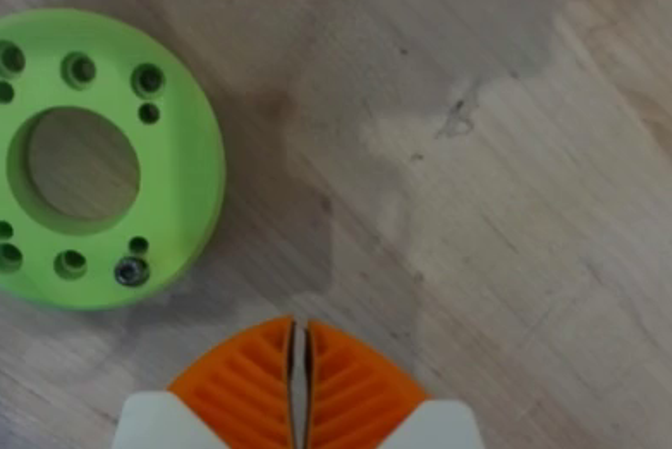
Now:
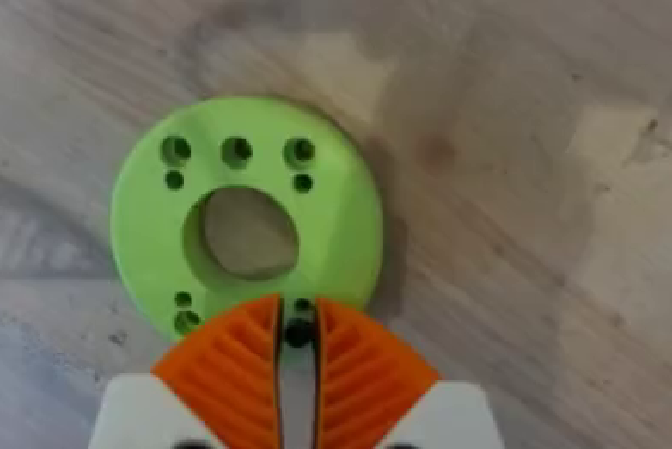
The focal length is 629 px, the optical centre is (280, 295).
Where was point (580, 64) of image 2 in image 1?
[407, 40]
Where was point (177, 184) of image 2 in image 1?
[6, 98]
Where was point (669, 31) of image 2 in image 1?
[478, 24]
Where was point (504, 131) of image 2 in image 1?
[339, 92]
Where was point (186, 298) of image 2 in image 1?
[6, 229]
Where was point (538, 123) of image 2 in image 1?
[369, 89]
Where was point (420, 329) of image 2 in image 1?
[249, 278]
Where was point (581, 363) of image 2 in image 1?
[388, 316]
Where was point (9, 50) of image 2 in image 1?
out of view
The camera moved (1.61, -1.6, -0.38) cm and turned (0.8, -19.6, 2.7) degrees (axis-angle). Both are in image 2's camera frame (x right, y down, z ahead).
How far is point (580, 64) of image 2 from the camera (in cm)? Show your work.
Same point in image 1: (407, 40)
Lens distortion: small
With the camera's turn undone = (407, 40) rotated by (-0.8, 19.6, -2.7) degrees = (642, 4)
Parallax in x = 642 - 580 = 62 px
Pixels from centre = 642 - 280 = 362 px
Depth = (focal length × move right - pixels from centre × move ahead) / parallax = (629 × 1.61 - 362 × (-0.38)) / 62 = (1012.69 - (-137.56)) / 62 = 1150.25 / 62 = 18.6 cm
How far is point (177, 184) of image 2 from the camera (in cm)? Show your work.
Same point in image 1: (6, 98)
Lens distortion: small
With the camera's turn undone = (6, 98) rotated by (-0.8, 19.6, -2.7) degrees = (229, 131)
Parallax in y = 131 - 184 = -53 px
Pixels from centre = 131 - 295 = -164 px
Depth = (focal length × move down - pixels from centre × move ahead) / parallax = (629 × (-1.6) - (-164) × (-0.38)) / (-53) = (-1006.4 - 62.32) / (-53) = -1068.72 / (-53) = 20.2 cm
